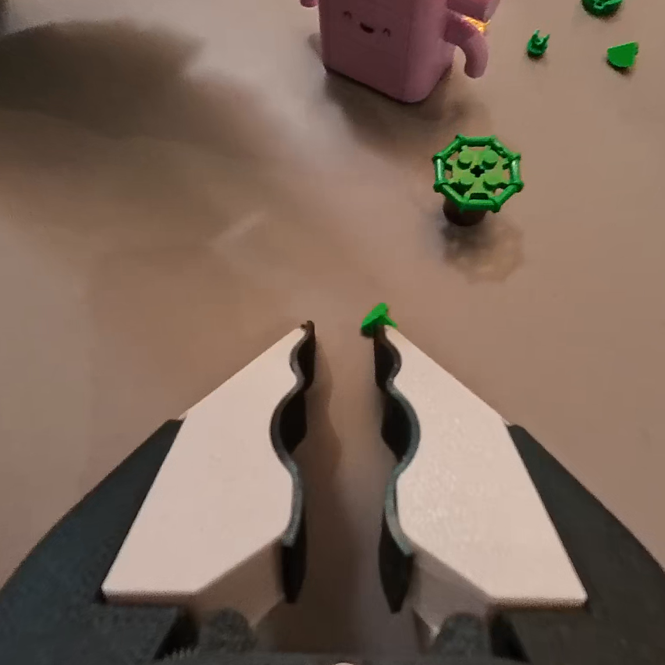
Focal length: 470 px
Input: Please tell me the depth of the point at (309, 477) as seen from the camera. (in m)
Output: The point at (309, 477) sits about 0.142 m away.
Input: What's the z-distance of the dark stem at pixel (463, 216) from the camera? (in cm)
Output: That's 16.4 cm.
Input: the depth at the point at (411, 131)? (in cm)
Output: 18.7 cm from the camera.
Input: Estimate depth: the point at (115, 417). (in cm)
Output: Estimated at 15.3 cm.
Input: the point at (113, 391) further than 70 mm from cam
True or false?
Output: true
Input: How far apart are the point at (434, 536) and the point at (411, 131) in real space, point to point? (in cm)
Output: About 16.0 cm.
